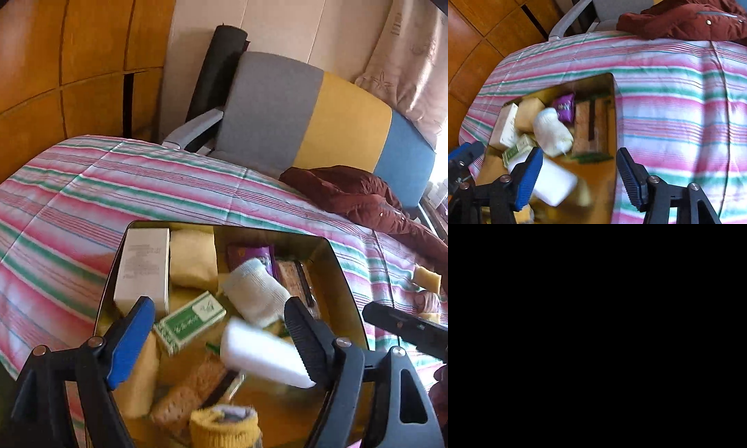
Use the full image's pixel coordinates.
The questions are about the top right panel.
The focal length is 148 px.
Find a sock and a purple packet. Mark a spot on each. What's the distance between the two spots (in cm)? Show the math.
Sock: at (550, 131), depth: about 21.8 cm
Purple packet: at (565, 107), depth: about 25.8 cm
Gap in the image plane: about 4.1 cm
Depth gap = 25.8 - 21.8 = 4.0 cm
Distance = sqrt(gap in the image plane^2 + depth gap^2) = sqrt(4.1^2 + 4.0^2) = 5.7 cm
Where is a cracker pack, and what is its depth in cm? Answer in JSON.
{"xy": [590, 127], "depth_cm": 21.9}
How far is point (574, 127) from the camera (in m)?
0.233
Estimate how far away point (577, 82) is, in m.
0.247
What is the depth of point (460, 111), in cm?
66.0
